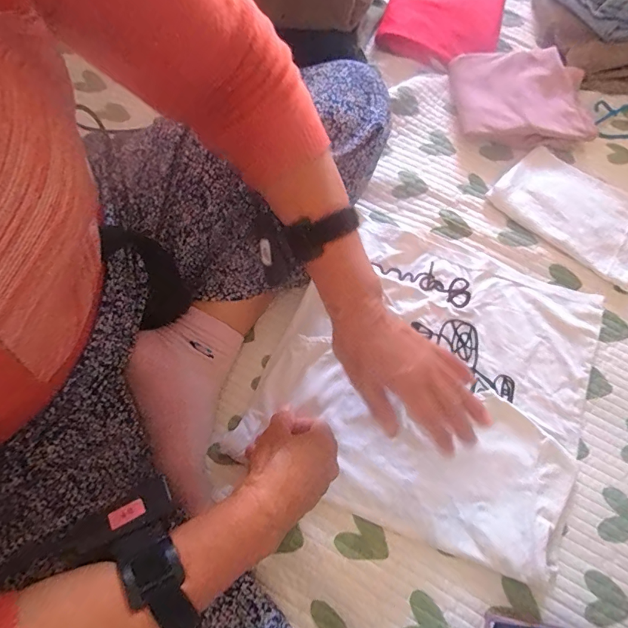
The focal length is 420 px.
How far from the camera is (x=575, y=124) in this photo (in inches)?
23.65

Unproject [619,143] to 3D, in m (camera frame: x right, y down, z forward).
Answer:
(0.460, -0.257, 0.629)

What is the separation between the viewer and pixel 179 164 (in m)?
0.43

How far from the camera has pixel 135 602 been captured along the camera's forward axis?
263 mm

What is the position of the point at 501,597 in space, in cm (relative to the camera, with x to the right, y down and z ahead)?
(17.7, 26.6, 39.3)

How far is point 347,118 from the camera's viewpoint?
1.479 feet

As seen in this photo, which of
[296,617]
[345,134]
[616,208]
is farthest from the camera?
[616,208]

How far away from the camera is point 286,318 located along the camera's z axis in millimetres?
509

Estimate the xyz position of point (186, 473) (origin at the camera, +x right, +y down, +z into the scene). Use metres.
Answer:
(-0.123, 0.153, 0.403)

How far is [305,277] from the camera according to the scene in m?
0.52

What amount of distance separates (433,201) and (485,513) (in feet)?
1.26

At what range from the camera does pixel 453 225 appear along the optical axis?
55.5 centimetres

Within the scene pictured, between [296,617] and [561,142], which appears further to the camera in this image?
[561,142]

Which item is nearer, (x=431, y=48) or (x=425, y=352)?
(x=425, y=352)

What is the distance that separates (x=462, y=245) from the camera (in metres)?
0.54

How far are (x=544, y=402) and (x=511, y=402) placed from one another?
0.04m

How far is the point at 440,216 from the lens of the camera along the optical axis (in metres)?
0.56

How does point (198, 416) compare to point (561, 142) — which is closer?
point (198, 416)

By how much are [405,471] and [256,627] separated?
0.19m

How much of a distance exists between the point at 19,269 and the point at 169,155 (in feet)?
0.83

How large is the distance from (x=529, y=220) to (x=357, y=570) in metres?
0.47

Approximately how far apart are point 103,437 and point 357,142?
1.285 feet

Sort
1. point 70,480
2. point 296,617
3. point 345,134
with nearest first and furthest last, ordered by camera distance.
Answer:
1. point 70,480
2. point 296,617
3. point 345,134
